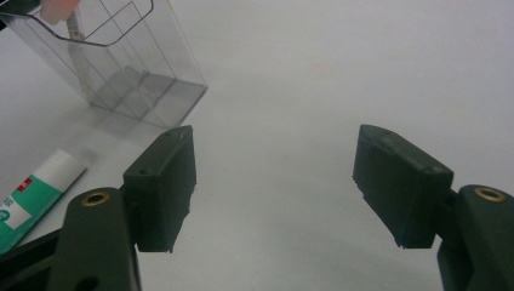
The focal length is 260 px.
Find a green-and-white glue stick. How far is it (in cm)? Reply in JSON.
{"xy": [36, 194], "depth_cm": 19.1}
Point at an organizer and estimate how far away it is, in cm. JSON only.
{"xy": [114, 49], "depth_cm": 16.3}
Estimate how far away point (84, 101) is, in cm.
28.3
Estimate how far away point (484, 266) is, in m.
0.05
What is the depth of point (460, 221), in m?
0.06
